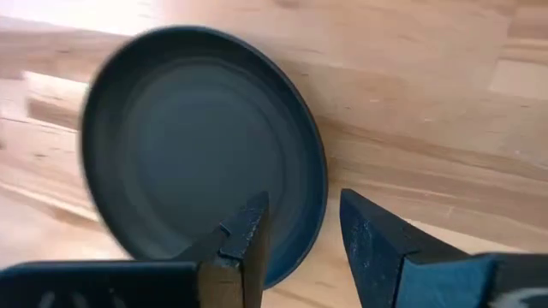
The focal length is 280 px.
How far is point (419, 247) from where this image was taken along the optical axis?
0.063 m

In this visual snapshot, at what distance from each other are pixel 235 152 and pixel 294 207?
0.190 ft

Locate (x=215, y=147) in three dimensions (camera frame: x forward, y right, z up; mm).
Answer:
(207, -48, 5)

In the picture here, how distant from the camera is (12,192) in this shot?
30.0cm

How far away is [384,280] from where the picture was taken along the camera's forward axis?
0.071 metres

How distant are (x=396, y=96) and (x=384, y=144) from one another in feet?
0.101

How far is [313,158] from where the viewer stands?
0.174 m

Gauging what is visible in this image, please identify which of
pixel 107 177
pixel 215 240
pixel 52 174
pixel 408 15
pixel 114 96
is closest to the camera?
pixel 215 240

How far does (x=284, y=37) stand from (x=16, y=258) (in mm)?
399

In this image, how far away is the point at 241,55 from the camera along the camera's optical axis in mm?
171

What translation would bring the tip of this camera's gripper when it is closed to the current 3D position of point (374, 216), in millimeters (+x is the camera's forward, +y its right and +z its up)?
(-29, 17, 1)

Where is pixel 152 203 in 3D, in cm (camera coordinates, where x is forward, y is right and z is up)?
(23.4, -10.7, -4.1)

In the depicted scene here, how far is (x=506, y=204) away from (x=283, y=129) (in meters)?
0.144

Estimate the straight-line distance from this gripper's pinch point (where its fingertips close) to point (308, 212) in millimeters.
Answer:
79

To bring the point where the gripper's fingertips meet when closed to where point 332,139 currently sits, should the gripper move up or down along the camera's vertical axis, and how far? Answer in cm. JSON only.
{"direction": "up", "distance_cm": 2.9}

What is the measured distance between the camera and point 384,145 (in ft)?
0.590

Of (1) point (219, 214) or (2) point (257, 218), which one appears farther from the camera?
(1) point (219, 214)

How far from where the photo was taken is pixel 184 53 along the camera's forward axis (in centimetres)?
18.7

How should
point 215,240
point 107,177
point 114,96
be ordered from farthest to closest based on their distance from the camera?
point 107,177 > point 114,96 > point 215,240

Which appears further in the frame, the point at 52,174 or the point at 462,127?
the point at 52,174

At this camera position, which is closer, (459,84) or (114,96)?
(459,84)

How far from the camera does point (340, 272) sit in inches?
8.25

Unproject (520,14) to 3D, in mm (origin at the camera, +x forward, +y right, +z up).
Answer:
(145, 127, 74)

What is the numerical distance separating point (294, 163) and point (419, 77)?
93mm

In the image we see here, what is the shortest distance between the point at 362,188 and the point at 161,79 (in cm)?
16.4

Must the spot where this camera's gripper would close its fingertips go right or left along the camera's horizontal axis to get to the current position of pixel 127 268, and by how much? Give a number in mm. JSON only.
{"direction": "left", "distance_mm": 30}

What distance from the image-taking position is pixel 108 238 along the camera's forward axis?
27.3cm
